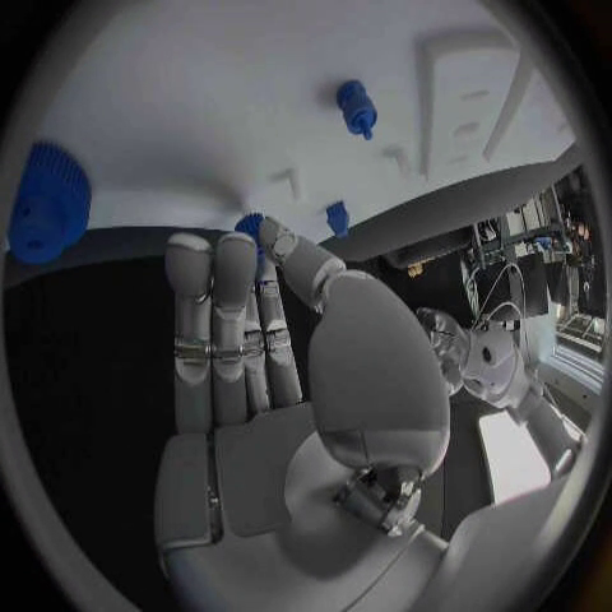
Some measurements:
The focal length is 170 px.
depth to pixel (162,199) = 7.3 centimetres
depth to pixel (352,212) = 17.5 centimetres
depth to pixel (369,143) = 8.1 centimetres
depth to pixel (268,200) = 11.8 centimetres
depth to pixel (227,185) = 8.8 centimetres
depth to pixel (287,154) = 8.0 centimetres
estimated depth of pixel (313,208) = 14.8 centimetres
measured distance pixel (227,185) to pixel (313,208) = 8.3 centimetres
